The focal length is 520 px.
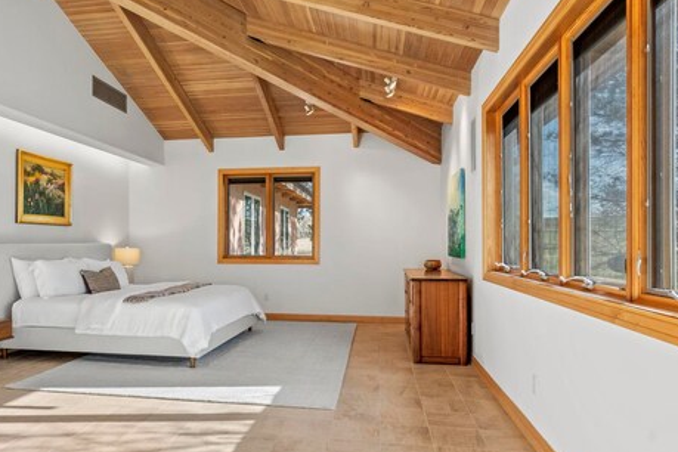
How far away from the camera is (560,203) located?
2950 mm

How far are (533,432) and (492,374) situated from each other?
1.15 metres

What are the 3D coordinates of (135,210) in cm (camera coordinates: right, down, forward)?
(-335, -26, 819)

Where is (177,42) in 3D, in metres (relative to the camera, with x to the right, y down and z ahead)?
(-1.93, -2.19, 6.10)

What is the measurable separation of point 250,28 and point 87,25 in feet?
7.77

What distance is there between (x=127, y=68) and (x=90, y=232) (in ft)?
7.59

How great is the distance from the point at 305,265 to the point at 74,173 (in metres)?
3.52

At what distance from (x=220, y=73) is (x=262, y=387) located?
4.28 m

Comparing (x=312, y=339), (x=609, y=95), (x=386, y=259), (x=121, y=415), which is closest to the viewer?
(x=609, y=95)

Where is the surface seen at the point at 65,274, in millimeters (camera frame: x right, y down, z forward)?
(-3036, 531, 5445)

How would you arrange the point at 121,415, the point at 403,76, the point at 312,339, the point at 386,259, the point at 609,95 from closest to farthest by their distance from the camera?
the point at 609,95 < the point at 121,415 < the point at 403,76 < the point at 312,339 < the point at 386,259

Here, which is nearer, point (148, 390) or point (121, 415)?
point (121, 415)

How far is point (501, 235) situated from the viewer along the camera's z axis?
177 inches

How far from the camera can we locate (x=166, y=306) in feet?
15.7

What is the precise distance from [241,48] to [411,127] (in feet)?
9.18

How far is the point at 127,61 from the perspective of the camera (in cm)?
661

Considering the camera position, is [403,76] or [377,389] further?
[403,76]

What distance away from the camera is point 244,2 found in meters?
4.67

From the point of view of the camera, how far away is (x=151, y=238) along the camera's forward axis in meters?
8.15

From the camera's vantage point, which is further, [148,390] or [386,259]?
[386,259]

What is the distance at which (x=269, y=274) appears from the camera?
794 cm

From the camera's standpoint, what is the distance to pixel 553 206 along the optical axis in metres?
3.22

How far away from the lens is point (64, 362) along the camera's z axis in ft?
15.8
